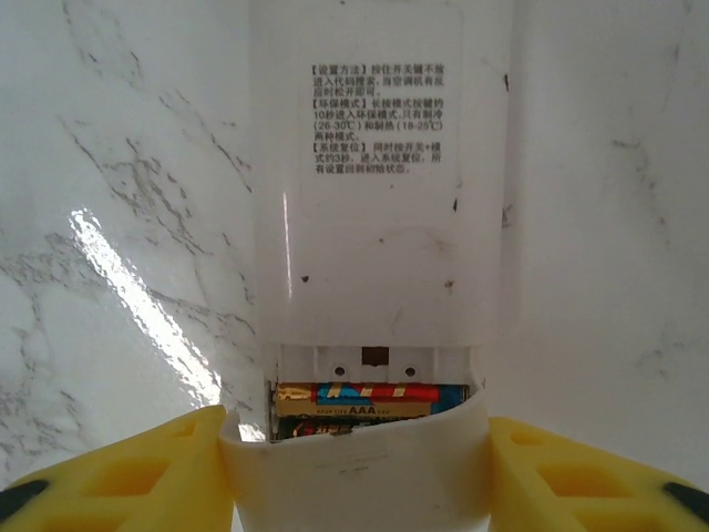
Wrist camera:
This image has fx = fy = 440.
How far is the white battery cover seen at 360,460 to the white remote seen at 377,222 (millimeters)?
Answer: 44 millimeters
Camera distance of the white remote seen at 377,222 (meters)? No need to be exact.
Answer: 0.09 meters
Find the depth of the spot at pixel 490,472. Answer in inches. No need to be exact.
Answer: 3 inches
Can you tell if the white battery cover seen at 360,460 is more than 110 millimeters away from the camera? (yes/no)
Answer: no
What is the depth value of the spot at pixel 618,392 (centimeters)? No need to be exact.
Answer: 11 centimeters
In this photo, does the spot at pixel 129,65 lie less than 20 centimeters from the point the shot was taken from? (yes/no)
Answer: yes
